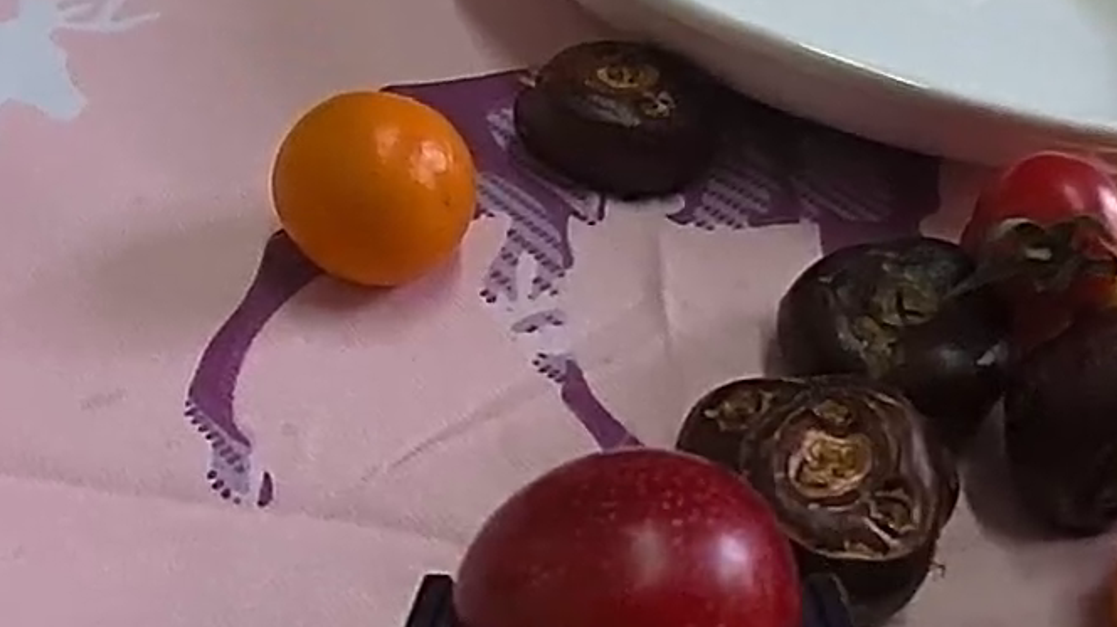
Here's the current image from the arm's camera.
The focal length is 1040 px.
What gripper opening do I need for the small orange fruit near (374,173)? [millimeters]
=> Roughly 37 millimeters
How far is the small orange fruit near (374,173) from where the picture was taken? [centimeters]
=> Roughly 17.4 centimeters
